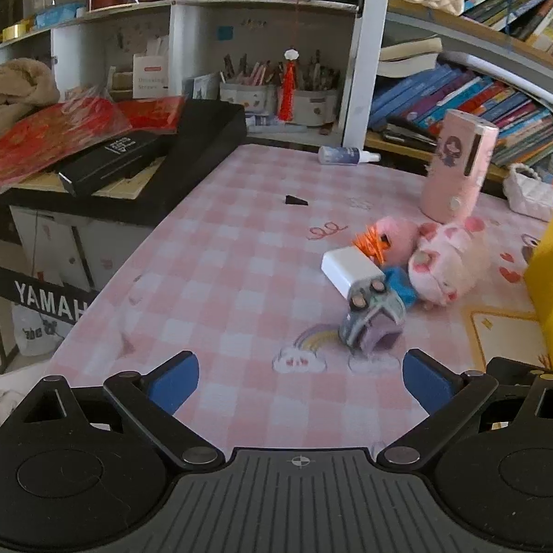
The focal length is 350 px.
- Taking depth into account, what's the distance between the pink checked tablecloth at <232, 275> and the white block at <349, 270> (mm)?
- Around 117mm, point to point.
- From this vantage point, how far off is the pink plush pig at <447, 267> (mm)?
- The depth is 309mm.
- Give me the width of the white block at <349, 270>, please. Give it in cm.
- It measures about 4.5cm.
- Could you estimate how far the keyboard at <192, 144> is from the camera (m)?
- I'd say 0.520m.
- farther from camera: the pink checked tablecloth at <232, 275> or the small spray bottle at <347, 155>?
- Looks like the small spray bottle.
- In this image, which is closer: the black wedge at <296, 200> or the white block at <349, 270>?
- Should be the white block.
